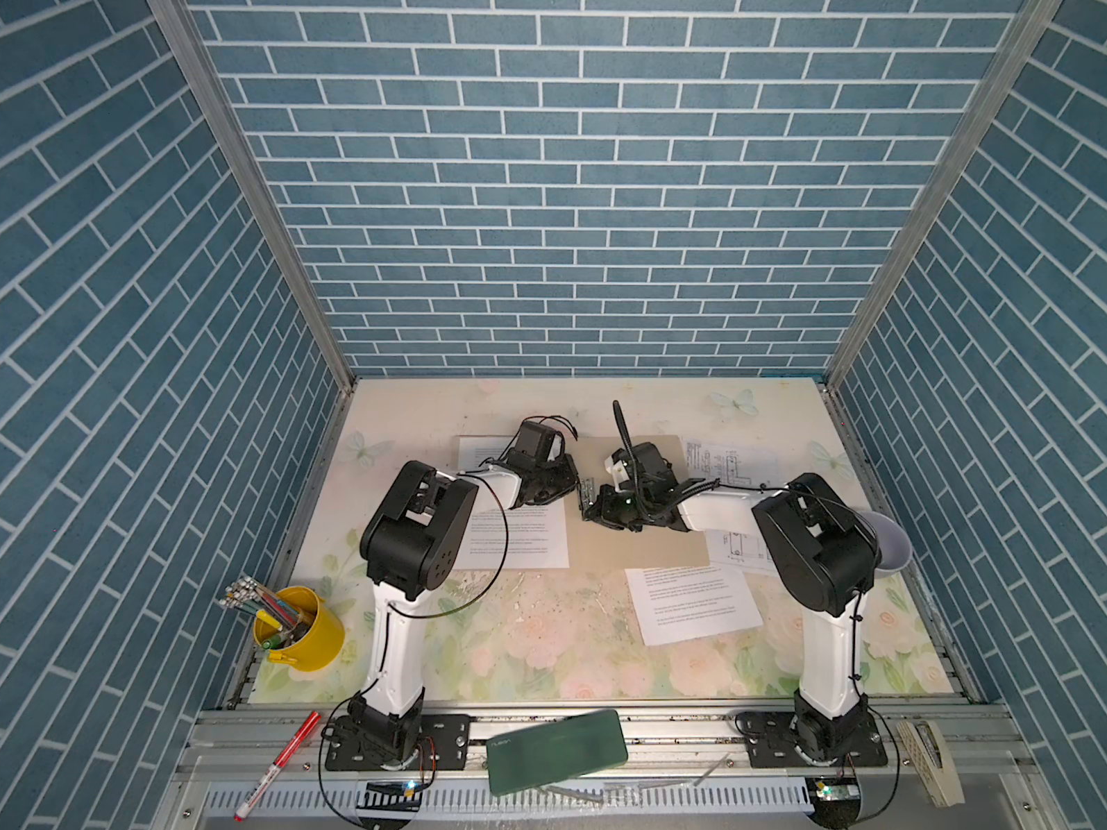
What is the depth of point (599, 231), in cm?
98.4
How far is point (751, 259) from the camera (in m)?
1.032
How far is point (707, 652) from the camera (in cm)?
84.2
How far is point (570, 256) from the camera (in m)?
1.026
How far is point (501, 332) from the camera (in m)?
1.177
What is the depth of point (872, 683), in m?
0.809
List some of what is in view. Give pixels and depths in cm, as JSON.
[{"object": "yellow pencil cup", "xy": [296, 629], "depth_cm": 73.2}, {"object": "coloured pencils bundle", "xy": [276, 621], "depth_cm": 75.6}, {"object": "green phone", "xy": [581, 744], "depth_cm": 73.6}]
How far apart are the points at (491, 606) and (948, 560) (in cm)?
80.8
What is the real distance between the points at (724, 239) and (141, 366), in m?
0.969
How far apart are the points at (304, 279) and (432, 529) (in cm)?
74.8
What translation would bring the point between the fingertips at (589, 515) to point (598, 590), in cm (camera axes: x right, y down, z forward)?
1.3, 11.8, -8.6
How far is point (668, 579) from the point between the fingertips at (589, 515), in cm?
18.6
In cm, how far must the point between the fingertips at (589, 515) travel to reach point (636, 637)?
23.7
